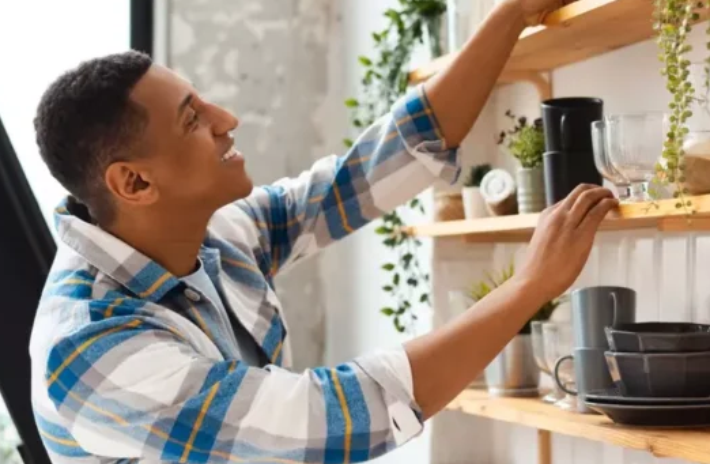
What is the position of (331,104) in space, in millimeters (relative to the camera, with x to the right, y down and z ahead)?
(-61, -328, 3338)

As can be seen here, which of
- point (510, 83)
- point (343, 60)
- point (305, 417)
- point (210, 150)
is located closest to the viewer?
point (305, 417)

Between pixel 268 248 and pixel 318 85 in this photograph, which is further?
pixel 318 85

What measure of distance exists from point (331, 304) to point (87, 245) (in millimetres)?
1614

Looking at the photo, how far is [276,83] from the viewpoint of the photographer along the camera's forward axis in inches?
130

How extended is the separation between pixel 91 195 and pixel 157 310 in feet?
0.74

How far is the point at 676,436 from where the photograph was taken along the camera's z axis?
158cm

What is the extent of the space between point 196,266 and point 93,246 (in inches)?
6.9

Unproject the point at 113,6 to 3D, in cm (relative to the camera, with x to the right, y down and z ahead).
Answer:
(-64, -60, 344)

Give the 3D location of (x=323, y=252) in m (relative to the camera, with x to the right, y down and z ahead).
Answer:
(-0.08, 0.05, 3.33)

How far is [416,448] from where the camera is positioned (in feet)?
8.67

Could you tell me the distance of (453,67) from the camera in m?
1.90

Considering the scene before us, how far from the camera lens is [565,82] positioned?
7.35ft

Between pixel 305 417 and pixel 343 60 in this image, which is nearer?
pixel 305 417

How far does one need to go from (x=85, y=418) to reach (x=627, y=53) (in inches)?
39.9

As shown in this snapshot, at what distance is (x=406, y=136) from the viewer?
194 centimetres

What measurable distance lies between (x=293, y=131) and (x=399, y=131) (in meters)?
1.39

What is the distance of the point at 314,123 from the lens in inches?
131

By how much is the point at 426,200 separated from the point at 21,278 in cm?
87

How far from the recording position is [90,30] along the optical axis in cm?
343

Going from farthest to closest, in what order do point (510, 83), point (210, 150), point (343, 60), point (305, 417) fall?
point (343, 60)
point (510, 83)
point (210, 150)
point (305, 417)

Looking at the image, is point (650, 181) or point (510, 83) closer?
point (650, 181)

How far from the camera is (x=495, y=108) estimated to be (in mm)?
2494
